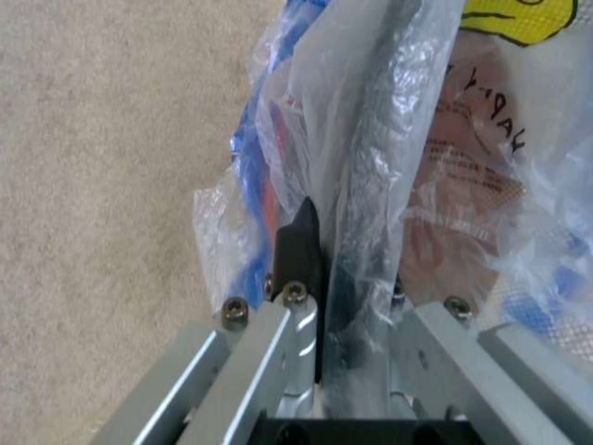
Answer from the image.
Compare the depth of the point at <440, 167> and the point at <216, 403>; which is closer to the camera?
The closer one is the point at <216, 403>.
Is the point at <592, 212> nearer to the point the photo was taken from than the point at <178, 47>?
Yes
Depth estimate for the point at <453, 178>, please. (in meters)
It's roughly 0.207 metres from the lens.
Distance, the point at <178, 47> to the point at <440, 167>? (in meters)
Around 0.314 metres.
Can you tell how far the point at <452, 212> is from the camera? (in meters)
It's roughly 0.206 metres from the lens.
From where this photo was taken, how far away is the point at <98, 162>? (in meters)
0.344 metres, roughly.
